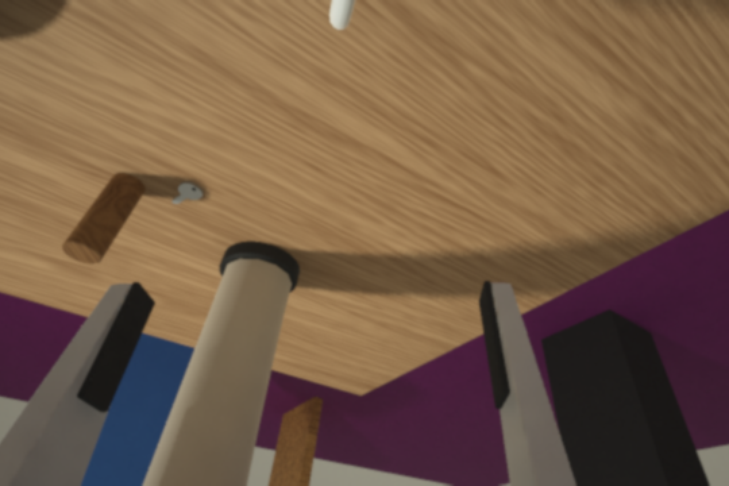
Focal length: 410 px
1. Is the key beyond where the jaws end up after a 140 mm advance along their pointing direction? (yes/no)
yes
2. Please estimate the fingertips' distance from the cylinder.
about 330 mm
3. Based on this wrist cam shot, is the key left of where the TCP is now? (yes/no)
yes
